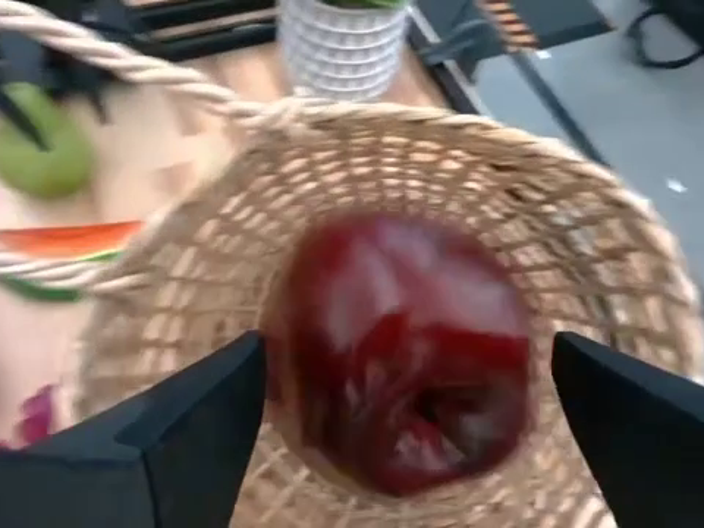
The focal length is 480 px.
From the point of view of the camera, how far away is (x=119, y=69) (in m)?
0.191

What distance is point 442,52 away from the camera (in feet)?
1.873

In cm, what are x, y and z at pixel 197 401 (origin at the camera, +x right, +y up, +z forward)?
(-2.3, -2.0, 7.2)

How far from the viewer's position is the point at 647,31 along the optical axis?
2080 mm

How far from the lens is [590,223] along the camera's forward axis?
9.30 inches

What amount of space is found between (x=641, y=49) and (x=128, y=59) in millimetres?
2415

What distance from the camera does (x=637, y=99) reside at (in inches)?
74.66

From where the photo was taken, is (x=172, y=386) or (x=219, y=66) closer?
(x=172, y=386)

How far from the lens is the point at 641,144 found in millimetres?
1794

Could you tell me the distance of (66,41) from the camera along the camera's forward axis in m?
0.189

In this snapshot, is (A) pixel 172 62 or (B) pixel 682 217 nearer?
(A) pixel 172 62

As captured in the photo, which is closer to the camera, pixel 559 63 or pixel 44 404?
pixel 44 404

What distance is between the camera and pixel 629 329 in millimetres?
232

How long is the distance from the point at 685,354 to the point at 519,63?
6.486 ft

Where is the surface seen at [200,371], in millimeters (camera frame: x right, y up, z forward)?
(-26, -18, 83)

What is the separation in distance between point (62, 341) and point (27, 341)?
27 mm

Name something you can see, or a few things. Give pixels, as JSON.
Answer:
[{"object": "red fruit", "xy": [405, 352]}]
